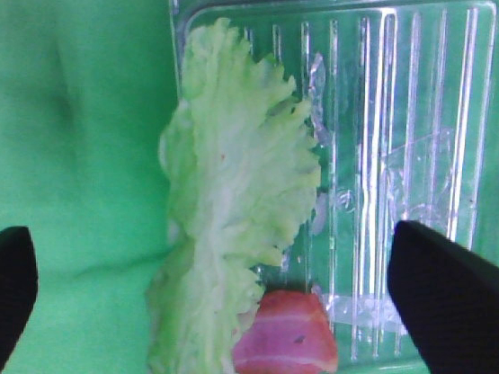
gripper advance to level with the bacon at (289, 340) ... 0.055 m
the bacon at (289, 340) lateral displacement ... right: 0.036 m
